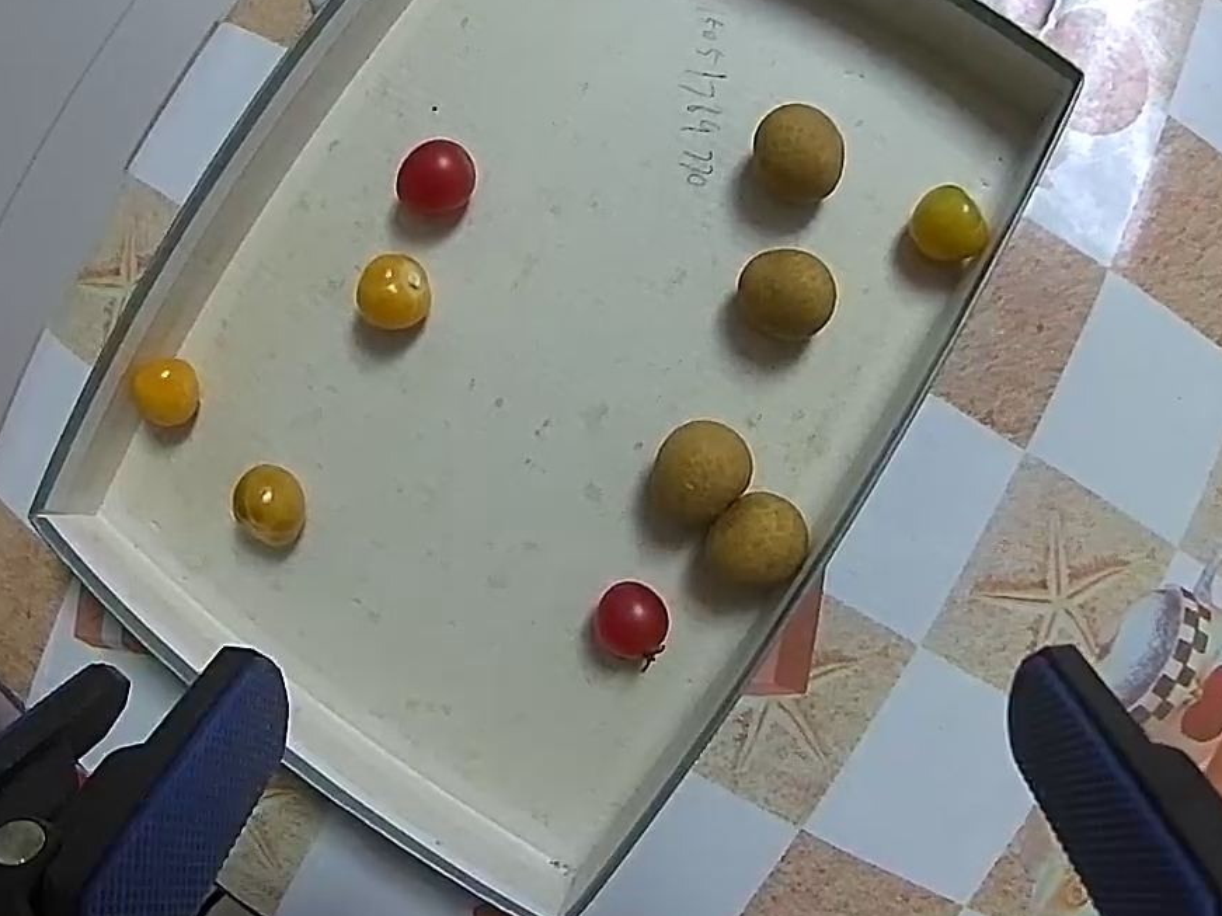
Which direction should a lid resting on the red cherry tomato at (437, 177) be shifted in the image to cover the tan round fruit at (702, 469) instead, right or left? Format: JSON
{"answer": "right"}
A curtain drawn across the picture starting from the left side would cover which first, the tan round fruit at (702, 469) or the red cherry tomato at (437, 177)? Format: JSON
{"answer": "the red cherry tomato"}
